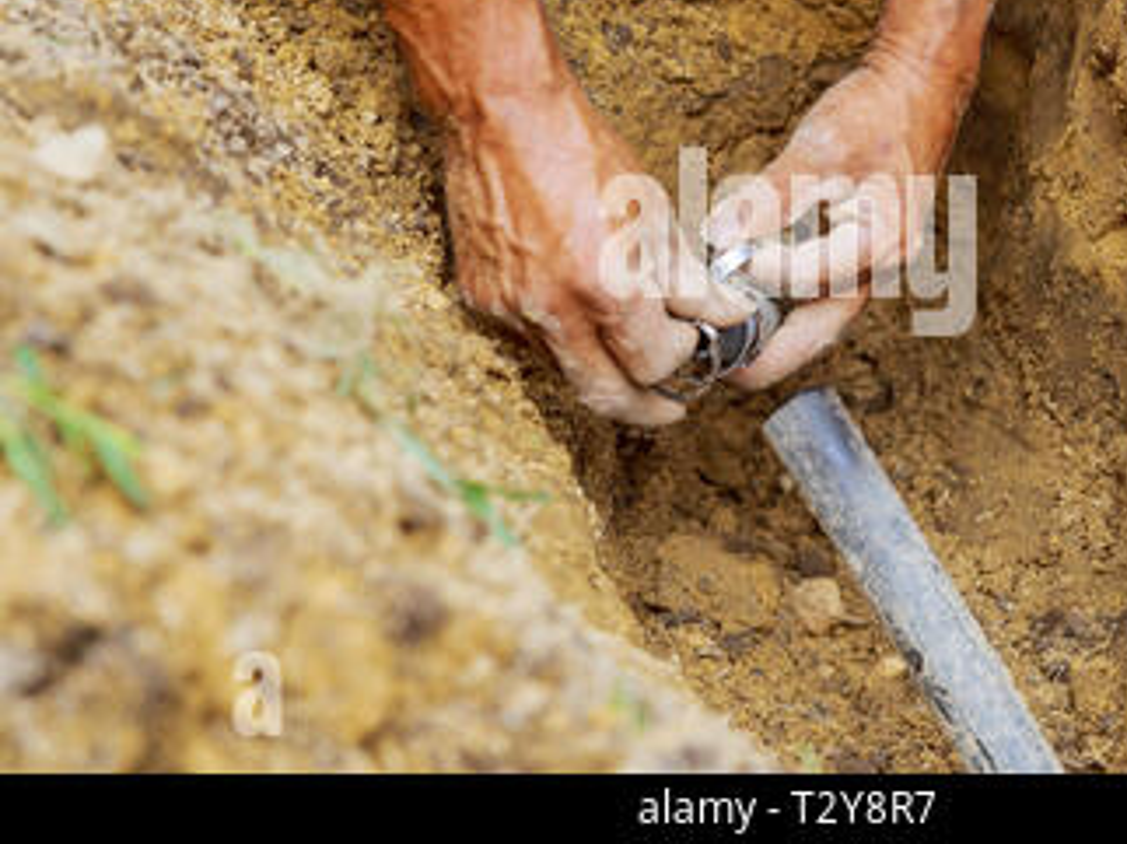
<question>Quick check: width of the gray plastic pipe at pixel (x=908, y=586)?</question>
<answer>~29 millimeters</answer>
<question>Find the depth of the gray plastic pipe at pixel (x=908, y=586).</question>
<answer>~867 millimeters</answer>
